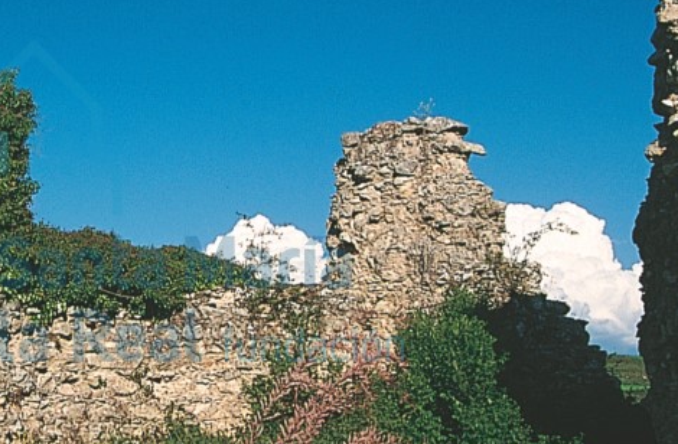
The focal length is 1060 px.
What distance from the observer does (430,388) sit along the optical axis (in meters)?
12.3

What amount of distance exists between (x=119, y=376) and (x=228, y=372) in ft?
5.02

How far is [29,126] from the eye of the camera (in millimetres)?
13532

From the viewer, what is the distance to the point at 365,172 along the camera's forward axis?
1554cm

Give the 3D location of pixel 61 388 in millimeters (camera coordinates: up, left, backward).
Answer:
(-2270, 3764, -14032)

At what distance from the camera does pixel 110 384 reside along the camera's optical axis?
47.0 ft

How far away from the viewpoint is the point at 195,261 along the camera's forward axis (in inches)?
591

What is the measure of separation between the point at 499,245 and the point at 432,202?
1.09m

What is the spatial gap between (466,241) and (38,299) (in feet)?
19.4

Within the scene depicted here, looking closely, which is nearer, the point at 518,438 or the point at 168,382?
the point at 518,438

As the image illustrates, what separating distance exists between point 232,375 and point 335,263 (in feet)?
7.68

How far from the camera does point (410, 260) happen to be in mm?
15263

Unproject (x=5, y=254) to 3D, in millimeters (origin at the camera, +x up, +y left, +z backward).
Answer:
(-437, 4396, -13508)

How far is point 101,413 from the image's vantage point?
14254 mm

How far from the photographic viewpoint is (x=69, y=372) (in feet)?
46.2

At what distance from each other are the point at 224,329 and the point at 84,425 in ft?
7.71

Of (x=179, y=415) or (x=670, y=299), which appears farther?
(x=179, y=415)

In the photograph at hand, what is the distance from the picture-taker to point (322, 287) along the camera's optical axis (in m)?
15.5

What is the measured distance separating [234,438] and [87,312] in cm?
271

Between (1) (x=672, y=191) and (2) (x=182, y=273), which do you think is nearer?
(1) (x=672, y=191)

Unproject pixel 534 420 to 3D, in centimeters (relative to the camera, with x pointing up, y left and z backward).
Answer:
(-225, -216, -1257)
